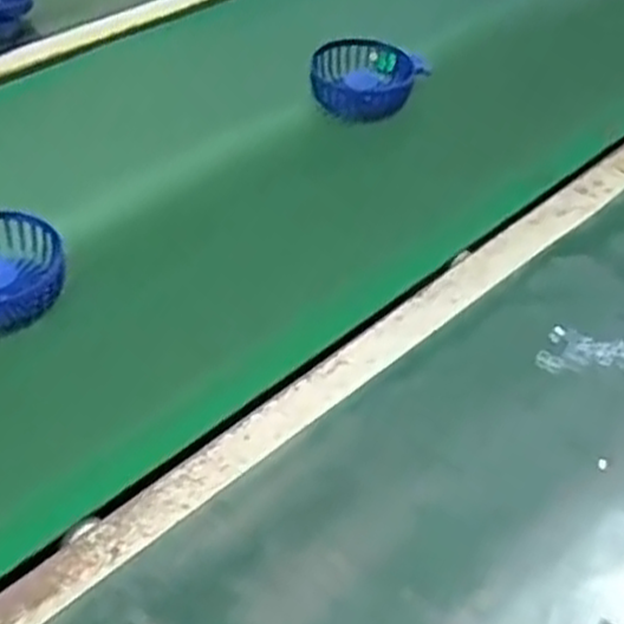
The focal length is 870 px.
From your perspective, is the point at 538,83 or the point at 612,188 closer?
the point at 612,188

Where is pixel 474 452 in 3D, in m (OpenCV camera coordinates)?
(0.087, 0.076, 0.467)

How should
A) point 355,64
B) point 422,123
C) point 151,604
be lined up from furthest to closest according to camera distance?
1. point 422,123
2. point 355,64
3. point 151,604

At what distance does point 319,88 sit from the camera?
72.8cm

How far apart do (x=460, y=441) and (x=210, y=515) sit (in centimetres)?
13.9

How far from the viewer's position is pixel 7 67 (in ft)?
2.38

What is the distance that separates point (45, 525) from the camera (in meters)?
0.55

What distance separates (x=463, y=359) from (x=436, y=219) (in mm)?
998

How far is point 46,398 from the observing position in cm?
57.0

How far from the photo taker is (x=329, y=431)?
18.19 inches

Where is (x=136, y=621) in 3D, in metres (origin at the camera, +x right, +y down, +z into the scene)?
(-0.080, 0.142, 0.392)

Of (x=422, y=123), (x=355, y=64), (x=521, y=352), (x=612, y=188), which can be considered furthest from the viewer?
(x=422, y=123)

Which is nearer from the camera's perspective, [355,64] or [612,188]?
[612,188]

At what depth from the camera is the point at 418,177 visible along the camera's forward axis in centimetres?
143.3

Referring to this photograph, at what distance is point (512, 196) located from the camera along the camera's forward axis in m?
1.39

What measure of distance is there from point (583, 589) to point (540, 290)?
202 mm

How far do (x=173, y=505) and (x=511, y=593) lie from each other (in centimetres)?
17.4

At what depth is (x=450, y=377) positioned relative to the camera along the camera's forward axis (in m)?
0.49

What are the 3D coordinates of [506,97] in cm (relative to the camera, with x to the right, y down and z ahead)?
(27.5, -30.3, 123.8)

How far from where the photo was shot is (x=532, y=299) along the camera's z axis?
1.816 feet

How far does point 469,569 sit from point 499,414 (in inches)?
3.68

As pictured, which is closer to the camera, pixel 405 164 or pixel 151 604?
pixel 151 604
